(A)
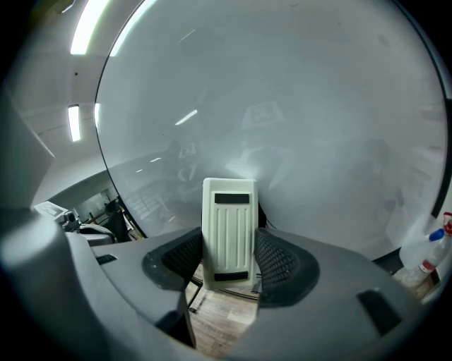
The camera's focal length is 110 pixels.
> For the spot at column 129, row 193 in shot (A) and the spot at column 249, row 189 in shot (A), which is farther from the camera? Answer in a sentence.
The spot at column 129, row 193 in shot (A) is the farther one.
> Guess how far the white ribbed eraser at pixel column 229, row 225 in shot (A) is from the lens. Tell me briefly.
I'd estimate 0.094 meters.
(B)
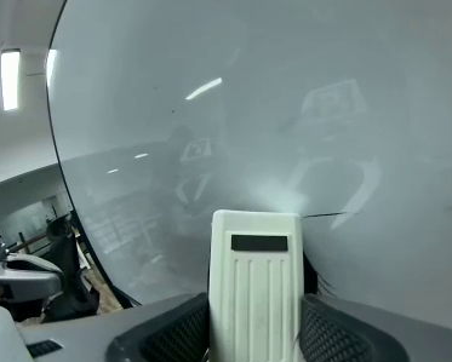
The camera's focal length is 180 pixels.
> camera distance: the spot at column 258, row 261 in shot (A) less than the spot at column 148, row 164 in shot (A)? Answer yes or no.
Yes.
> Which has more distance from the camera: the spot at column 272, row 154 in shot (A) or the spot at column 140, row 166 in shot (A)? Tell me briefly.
Probably the spot at column 140, row 166 in shot (A).
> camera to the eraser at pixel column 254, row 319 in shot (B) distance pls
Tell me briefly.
About 0.080 meters from the camera.
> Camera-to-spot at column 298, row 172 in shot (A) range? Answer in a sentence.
The camera is 0.099 meters from the spot at column 298, row 172 in shot (A).
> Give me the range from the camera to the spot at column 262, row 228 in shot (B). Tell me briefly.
Maybe 0.095 meters.
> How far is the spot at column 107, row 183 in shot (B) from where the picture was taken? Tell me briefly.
Looks like 0.299 meters.
